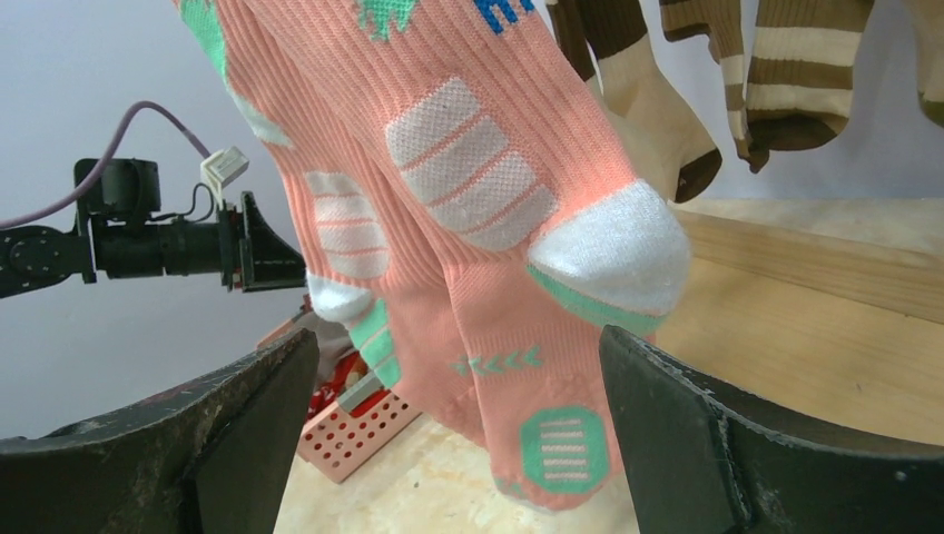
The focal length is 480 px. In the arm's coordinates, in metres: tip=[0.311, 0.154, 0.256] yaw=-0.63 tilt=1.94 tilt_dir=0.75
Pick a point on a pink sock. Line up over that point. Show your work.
Pink sock: pixel (342, 230)
Spot straight below the gripper: below the picture
Error right in the picture: about -0.050 m
Error up in the picture: about 0.085 m
Picture right, in the arm's axes = (cos(yaw), sin(yaw)) = (cos(-0.63), sin(-0.63)) = (0.808, -0.589)
Picture up, in the arm's axes = (-sin(yaw), cos(yaw)) = (0.589, 0.808)
Move = error right * picture right + error up * picture up = -0.050 * (0.808, -0.589) + 0.085 * (0.589, 0.808) = (0.010, 0.098) m
New position = tip + move = (0.311, 0.154) + (0.010, 0.098) = (0.321, 0.252) m
Distance to move = sqrt(0.010^2 + 0.098^2) = 0.099 m
Lined up before moving (within 0.02 m)? 0.099 >= 0.02, so no
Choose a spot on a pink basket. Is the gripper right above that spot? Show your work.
Pink basket: pixel (342, 438)
Spot straight below the gripper: below the picture
Error right in the picture: about -0.231 m
Error up in the picture: about 0.232 m
Picture right, in the arm's axes = (cos(yaw), sin(yaw)) = (cos(-0.63), sin(-0.63)) = (0.808, -0.589)
Picture up, in the arm's axes = (-sin(yaw), cos(yaw)) = (0.589, 0.808)
Move = error right * picture right + error up * picture up = -0.231 * (0.808, -0.589) + 0.232 * (0.589, 0.808) = (-0.050, 0.324) m
New position = tip + move = (0.311, 0.154) + (-0.050, 0.324) = (0.261, 0.478) m
Distance to move = sqrt((-0.050)^2 + 0.324^2) = 0.328 m
Lined up (within 0.02 m)? 0.328 >= 0.02, so no
